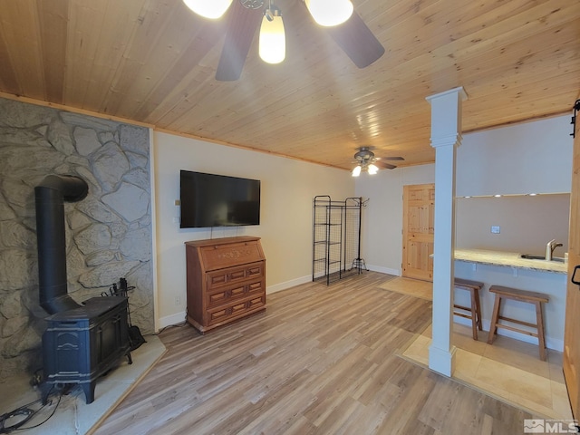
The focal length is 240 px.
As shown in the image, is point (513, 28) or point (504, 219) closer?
point (513, 28)

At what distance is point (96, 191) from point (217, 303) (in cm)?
185

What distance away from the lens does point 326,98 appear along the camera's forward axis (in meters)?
2.14

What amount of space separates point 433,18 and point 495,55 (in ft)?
2.15

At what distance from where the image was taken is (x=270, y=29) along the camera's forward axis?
1.02 metres

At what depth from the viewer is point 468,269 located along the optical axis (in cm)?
319

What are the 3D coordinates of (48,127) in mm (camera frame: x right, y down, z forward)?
(-2318, -866, 2277)

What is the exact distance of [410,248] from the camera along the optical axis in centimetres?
533

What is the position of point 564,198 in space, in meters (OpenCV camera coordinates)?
(3.44, -0.24, 2.98)

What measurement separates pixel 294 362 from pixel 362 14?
9.16ft

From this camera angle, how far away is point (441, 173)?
2152mm

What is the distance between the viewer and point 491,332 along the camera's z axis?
2723mm

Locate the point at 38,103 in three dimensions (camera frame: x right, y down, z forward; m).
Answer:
(-2.34, -1.06, 2.21)

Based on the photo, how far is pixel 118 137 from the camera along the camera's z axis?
8.71ft

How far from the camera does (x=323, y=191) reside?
17.3 feet

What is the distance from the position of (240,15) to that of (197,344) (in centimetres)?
297

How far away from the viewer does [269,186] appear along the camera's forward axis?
166 inches

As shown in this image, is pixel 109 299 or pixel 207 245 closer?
pixel 109 299

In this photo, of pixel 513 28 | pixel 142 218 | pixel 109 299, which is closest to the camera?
pixel 513 28

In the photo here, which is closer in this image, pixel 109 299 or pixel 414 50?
pixel 414 50

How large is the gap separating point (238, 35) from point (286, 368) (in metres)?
2.61

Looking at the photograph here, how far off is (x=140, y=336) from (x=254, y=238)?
5.82 ft

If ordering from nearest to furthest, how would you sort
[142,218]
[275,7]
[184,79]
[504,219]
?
[275,7], [184,79], [142,218], [504,219]
